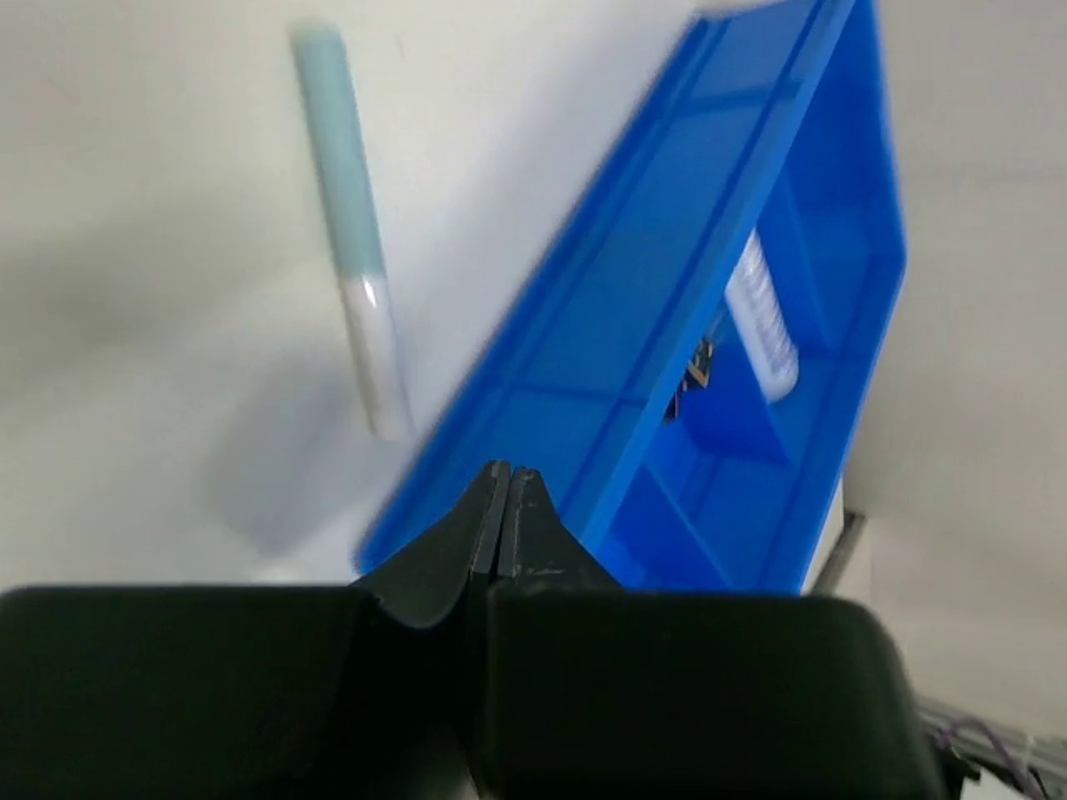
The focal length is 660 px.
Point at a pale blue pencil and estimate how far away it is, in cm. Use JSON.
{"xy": [350, 217], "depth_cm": 20.2}
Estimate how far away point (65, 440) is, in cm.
15.5
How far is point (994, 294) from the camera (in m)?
0.572
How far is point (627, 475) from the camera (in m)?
0.189
